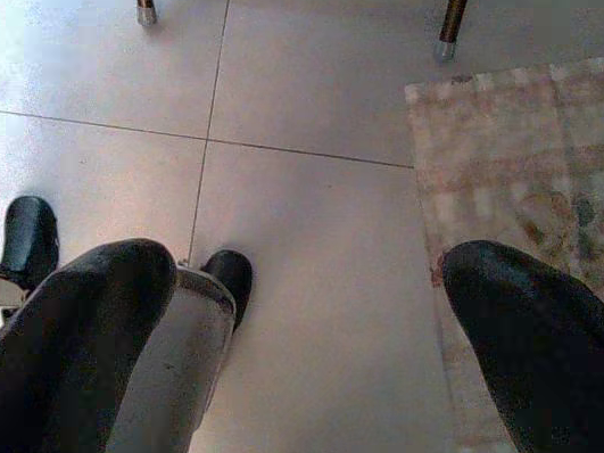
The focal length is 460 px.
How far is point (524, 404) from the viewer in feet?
0.26

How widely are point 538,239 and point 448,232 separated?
121mm

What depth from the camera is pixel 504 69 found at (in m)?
0.62

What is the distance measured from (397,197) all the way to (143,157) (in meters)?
0.35

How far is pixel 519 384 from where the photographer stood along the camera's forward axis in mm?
79

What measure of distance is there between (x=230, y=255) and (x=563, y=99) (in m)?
0.49

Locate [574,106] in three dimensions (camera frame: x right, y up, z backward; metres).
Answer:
(0.367, 0.162, -0.626)

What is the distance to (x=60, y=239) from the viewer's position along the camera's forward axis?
2.039 feet

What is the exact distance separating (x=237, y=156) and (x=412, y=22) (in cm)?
29.7

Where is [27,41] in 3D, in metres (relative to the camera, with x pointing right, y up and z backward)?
(-0.383, 0.258, -0.607)

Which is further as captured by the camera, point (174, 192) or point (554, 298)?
point (174, 192)

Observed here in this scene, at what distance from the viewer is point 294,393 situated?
2.096ft

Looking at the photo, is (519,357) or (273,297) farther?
(273,297)

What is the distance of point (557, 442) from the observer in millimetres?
71

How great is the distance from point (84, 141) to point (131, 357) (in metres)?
0.61

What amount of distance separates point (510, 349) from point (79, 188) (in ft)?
2.10

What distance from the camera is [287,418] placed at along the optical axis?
0.64 meters

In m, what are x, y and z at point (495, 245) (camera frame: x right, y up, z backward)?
(0.040, -0.004, -0.097)

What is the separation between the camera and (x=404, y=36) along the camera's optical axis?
0.61 meters

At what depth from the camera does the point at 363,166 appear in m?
0.62

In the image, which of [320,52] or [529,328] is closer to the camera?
[529,328]
